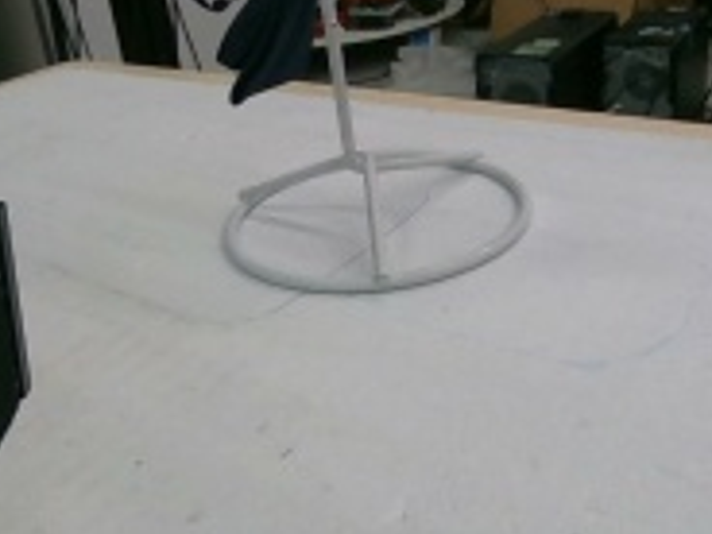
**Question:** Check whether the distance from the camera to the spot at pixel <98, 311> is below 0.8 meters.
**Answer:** Yep

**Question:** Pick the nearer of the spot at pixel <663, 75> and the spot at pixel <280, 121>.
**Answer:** The spot at pixel <280, 121>

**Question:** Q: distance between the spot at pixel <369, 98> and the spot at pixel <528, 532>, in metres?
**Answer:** 0.430 meters

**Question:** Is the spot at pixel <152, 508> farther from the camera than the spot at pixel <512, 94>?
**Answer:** Nope

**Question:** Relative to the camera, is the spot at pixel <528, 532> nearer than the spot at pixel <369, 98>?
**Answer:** Yep

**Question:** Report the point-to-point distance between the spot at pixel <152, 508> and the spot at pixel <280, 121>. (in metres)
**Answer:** 0.328 meters

